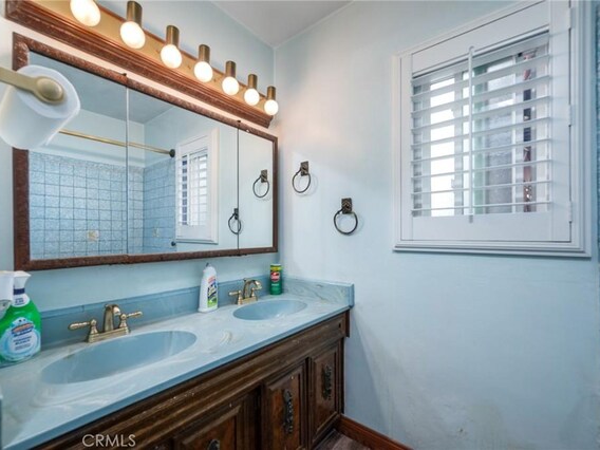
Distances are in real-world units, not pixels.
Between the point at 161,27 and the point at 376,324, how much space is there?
1.85 meters

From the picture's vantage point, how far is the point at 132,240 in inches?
44.9

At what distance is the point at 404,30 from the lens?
1.40m

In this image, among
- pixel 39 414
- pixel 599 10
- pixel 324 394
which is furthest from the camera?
pixel 324 394

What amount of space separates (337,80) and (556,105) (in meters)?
1.02

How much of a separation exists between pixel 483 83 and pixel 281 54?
1286 mm

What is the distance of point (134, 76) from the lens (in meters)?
1.19

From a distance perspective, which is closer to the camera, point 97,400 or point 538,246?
point 97,400

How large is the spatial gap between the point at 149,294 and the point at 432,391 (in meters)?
1.40

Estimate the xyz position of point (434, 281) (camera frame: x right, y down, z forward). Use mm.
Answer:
(630, 267, 1311)

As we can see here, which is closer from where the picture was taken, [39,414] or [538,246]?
[39,414]

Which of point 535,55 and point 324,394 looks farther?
point 324,394

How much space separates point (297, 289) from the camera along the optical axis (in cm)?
176

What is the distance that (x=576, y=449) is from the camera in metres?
1.04

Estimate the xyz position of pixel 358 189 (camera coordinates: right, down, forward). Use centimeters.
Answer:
(32, -20, 154)

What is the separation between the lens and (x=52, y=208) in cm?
93

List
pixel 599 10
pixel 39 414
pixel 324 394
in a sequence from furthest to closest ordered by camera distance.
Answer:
pixel 324 394
pixel 599 10
pixel 39 414

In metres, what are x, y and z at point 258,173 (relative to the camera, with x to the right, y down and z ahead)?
(-0.28, -0.34, 1.77)

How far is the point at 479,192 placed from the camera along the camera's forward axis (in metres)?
1.21

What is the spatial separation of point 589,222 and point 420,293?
65 cm

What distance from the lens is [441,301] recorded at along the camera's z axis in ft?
4.25

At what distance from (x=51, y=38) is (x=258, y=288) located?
1.45 m

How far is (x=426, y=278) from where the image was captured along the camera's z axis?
52.4 inches
